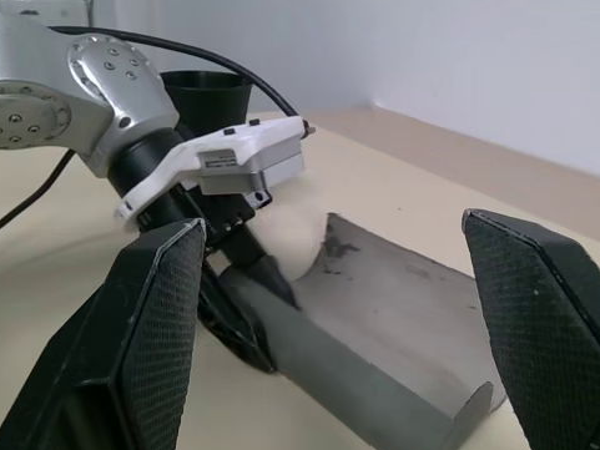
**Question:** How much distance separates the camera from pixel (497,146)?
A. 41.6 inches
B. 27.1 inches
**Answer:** B

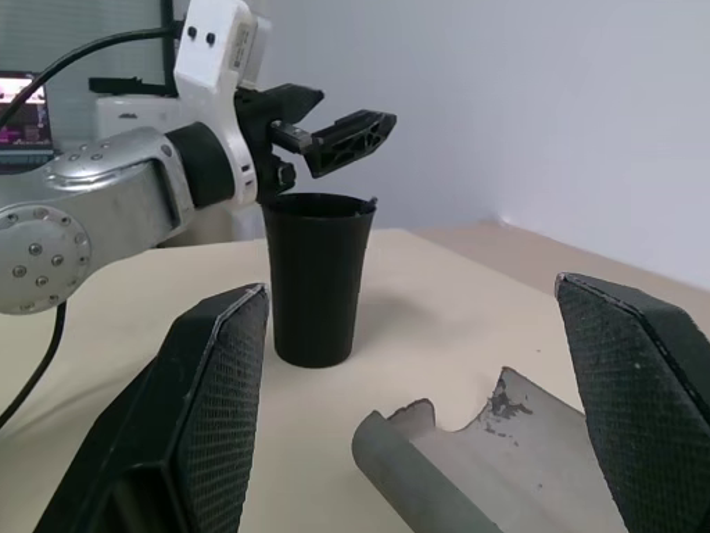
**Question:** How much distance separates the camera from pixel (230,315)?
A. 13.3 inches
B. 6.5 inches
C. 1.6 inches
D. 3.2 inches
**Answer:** D

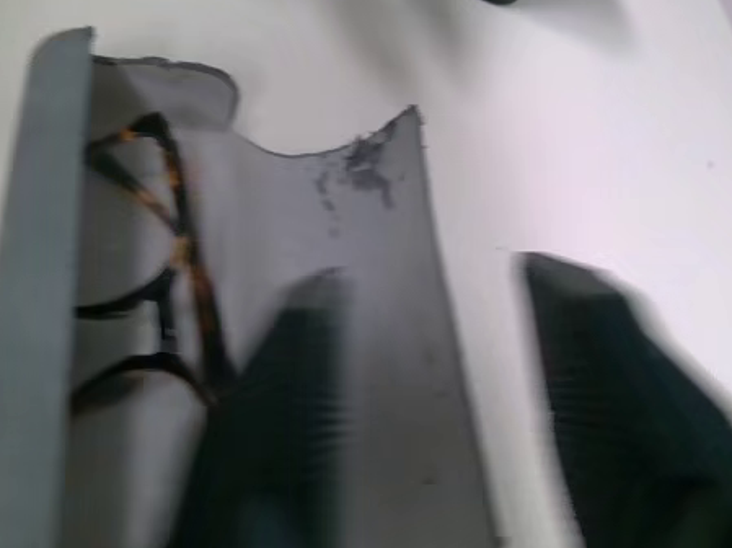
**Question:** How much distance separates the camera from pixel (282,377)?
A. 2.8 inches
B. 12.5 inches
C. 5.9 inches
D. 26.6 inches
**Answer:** A

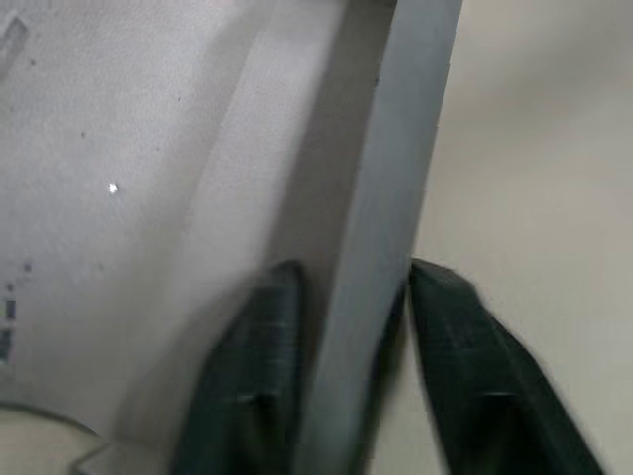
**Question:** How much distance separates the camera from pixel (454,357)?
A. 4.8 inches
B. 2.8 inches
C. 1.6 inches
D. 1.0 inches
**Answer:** B

